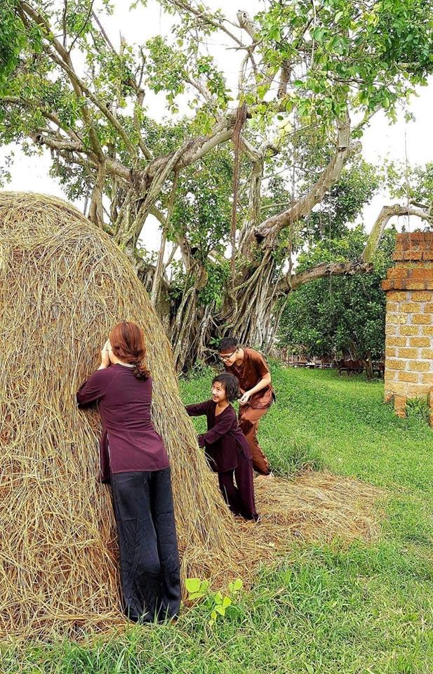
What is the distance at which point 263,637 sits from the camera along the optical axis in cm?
307

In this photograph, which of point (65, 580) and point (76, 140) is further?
point (76, 140)

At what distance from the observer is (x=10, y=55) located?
5562 millimetres

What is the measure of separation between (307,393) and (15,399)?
8.24 m

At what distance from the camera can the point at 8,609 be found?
2.85 m

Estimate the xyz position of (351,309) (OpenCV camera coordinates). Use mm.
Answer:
(4010, -804, 17469)

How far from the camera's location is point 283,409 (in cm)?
950

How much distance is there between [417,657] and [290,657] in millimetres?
653

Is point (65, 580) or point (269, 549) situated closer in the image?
point (65, 580)

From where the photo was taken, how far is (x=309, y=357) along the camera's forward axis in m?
24.3

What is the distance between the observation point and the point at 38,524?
118 inches

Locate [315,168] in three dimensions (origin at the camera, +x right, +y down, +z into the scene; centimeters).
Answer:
(190, -323, 1127)

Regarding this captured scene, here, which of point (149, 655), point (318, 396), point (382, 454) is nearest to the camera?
point (149, 655)

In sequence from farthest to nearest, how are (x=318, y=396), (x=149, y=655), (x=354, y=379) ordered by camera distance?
(x=354, y=379), (x=318, y=396), (x=149, y=655)

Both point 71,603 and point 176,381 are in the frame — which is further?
point 176,381

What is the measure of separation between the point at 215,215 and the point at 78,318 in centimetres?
744

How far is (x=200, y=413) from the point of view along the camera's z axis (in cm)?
446

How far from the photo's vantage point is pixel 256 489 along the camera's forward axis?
5.40 metres

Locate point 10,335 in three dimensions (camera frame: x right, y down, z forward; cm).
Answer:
(-112, -1, 319)

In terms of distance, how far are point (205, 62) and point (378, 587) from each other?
7016 mm

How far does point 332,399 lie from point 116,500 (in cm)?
805

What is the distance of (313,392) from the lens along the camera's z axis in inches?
435

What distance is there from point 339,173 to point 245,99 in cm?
362
